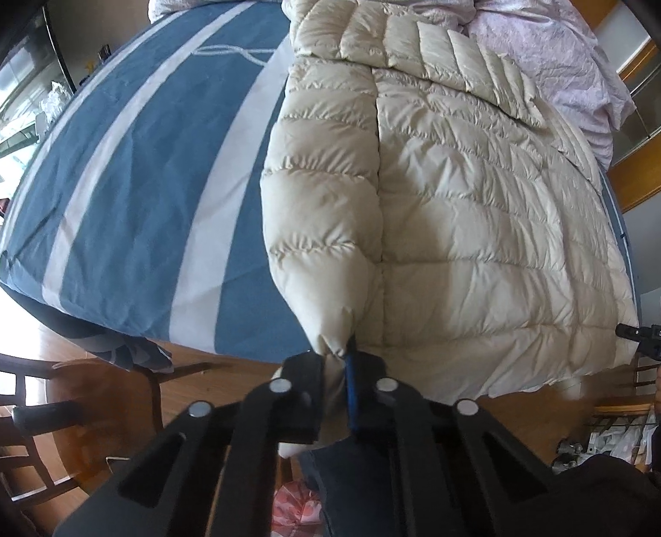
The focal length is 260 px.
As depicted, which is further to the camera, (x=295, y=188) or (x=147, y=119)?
(x=147, y=119)

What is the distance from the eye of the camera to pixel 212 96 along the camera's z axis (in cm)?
18.1

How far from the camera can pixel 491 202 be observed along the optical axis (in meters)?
0.16

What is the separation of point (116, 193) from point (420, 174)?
0.723 ft

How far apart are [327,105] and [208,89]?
4.96 inches

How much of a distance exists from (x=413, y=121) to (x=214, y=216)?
159mm

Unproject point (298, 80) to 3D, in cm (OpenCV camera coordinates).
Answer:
(-2.7, -16.1, 18.1)

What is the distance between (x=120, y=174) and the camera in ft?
0.47

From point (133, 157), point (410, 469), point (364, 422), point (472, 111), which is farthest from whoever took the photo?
point (472, 111)

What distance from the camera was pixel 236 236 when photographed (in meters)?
0.15

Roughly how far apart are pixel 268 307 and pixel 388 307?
0.07 m

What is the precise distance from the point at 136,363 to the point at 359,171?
0.49 m

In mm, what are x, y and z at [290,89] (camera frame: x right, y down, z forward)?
(-33, -147, 177)

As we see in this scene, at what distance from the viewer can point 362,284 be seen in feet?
0.37

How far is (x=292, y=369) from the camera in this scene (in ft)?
0.28

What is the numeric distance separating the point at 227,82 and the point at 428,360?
283 millimetres

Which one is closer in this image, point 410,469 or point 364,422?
point 410,469

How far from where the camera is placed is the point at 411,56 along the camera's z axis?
0.20 m

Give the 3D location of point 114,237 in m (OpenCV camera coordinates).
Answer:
(-0.147, -0.021, 0.133)

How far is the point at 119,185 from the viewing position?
14.3 centimetres

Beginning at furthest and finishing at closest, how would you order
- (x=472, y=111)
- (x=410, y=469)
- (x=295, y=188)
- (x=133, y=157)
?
(x=472, y=111), (x=133, y=157), (x=295, y=188), (x=410, y=469)

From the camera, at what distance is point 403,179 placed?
160 mm

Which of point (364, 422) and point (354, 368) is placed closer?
point (364, 422)
